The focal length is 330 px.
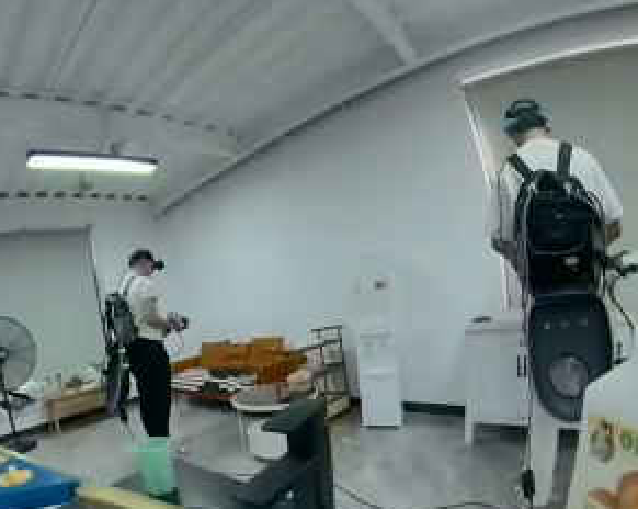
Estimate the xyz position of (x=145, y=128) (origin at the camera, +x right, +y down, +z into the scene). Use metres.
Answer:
(-1.529, -1.275, 2.883)

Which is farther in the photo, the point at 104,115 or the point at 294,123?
the point at 294,123

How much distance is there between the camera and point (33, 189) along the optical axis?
127.37 inches

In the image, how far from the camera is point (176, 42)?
7.287ft

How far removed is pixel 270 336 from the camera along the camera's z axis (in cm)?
369.9

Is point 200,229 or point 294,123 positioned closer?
point 294,123

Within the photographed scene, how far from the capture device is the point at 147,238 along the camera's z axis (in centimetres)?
468.3

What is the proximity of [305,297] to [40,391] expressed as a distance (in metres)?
3.413

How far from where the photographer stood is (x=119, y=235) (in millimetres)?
4300

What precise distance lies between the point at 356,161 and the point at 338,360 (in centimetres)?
191.8

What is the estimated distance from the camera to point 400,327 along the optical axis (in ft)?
9.897

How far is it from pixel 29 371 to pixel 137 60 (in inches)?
130.20

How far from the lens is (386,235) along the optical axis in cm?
316.4

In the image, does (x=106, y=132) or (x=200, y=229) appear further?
(x=200, y=229)

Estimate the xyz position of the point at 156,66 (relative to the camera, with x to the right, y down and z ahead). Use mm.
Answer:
(-1147, -1554, 2378)

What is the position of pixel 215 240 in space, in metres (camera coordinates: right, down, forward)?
(-1.299, -0.218, 4.215)

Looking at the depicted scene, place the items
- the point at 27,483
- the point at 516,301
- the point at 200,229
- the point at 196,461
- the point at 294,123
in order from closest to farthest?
the point at 27,483, the point at 196,461, the point at 516,301, the point at 294,123, the point at 200,229

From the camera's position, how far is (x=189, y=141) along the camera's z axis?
3287mm

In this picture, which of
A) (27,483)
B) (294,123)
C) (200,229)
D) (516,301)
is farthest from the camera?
(200,229)

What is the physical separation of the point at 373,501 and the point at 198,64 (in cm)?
326.9

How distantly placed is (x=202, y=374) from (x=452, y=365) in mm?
2685

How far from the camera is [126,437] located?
2570 millimetres

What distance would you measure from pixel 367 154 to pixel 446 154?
0.711 metres
